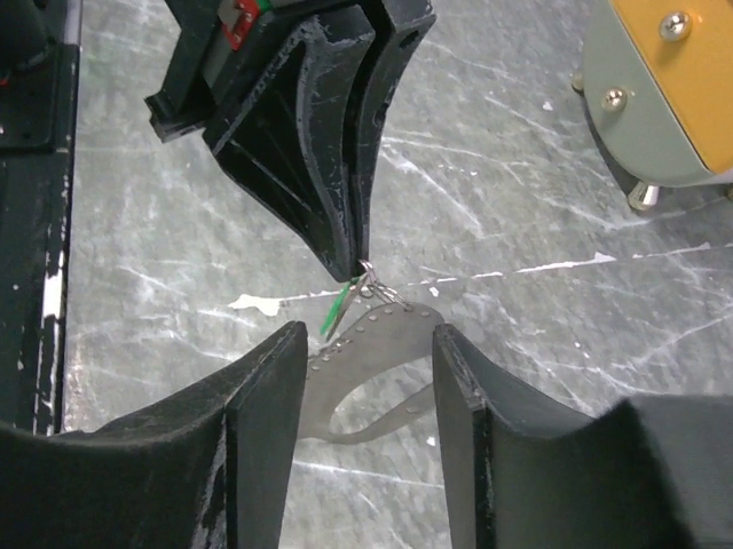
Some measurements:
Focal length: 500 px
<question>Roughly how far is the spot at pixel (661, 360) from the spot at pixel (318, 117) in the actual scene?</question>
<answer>That's roughly 36.6 cm.</answer>
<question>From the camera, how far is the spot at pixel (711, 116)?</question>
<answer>The camera is 35.4 cm from the spot at pixel (711, 116).</answer>
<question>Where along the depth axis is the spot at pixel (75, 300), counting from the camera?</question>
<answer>Approximately 33.6 cm.</answer>
